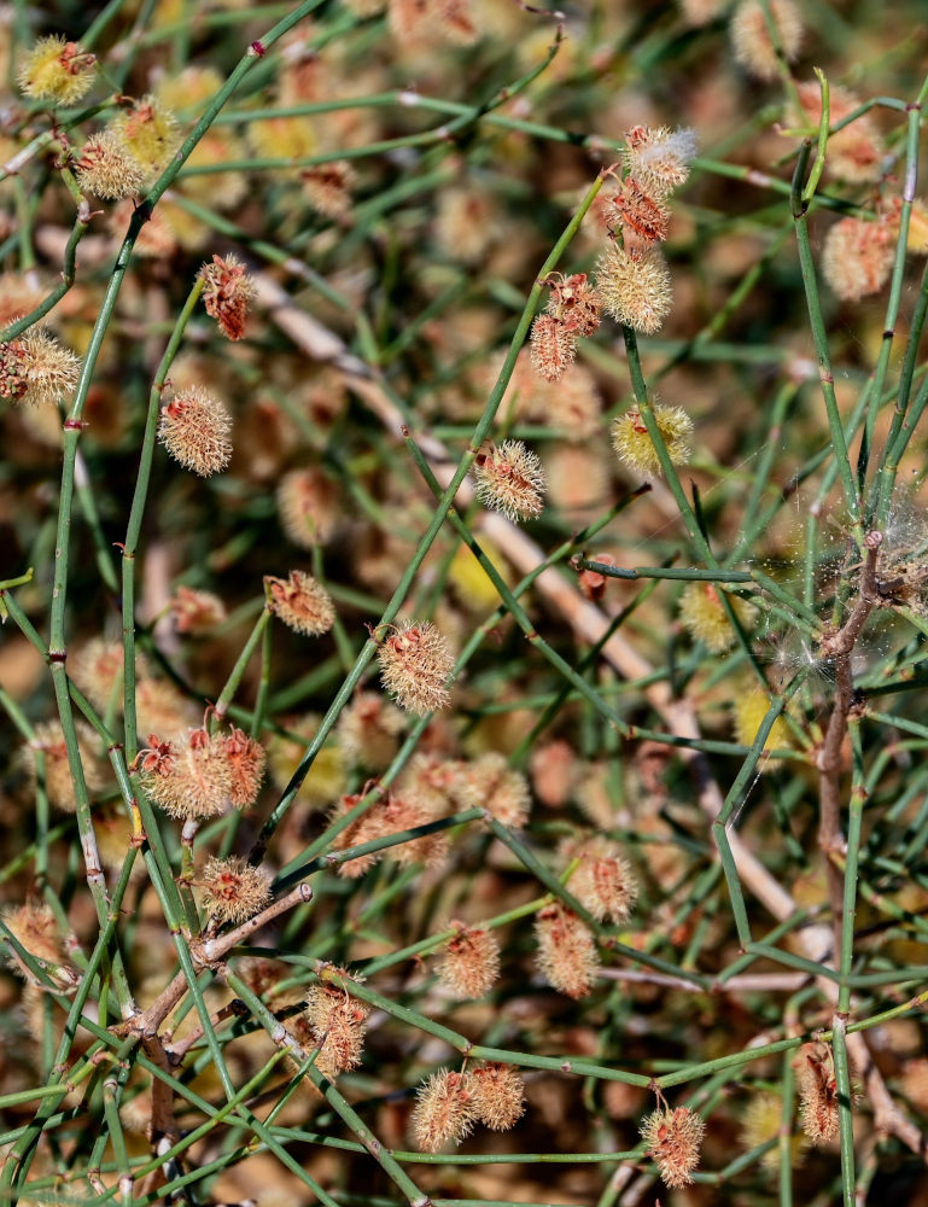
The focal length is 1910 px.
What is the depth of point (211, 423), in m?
0.295
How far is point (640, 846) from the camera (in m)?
0.375
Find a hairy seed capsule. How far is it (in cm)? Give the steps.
Pixel: (337, 1024)
Opposite edges: (326, 984), (349, 1070)
Apparent size = √((349 − 326)² + (1070 − 984)²) = 89 px
Physical size ≈ 1.3 cm
Distance from the camera = focal length × physical size / apparent size = 1910 × 1.3 / 89 = 27.9 cm
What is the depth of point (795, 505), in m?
0.330
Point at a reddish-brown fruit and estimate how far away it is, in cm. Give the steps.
Pixel: (565, 950)
Opposite edges: (550, 904), (581, 996)
Apparent size = √((581 − 550)² + (996 − 904)²) = 97 px
Physical size ≈ 1.6 cm
Distance from the camera = focal length × physical size / apparent size = 1910 × 1.6 / 97 = 31.5 cm
